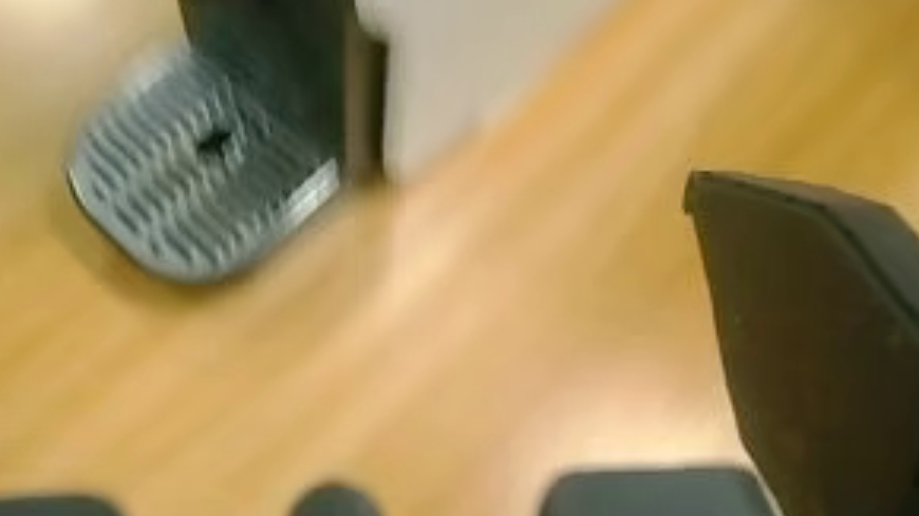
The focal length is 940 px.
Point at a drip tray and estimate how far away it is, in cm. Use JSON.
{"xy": [188, 172], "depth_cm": 33.5}
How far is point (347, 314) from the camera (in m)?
0.341
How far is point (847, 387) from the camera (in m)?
0.088
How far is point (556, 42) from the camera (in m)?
0.366
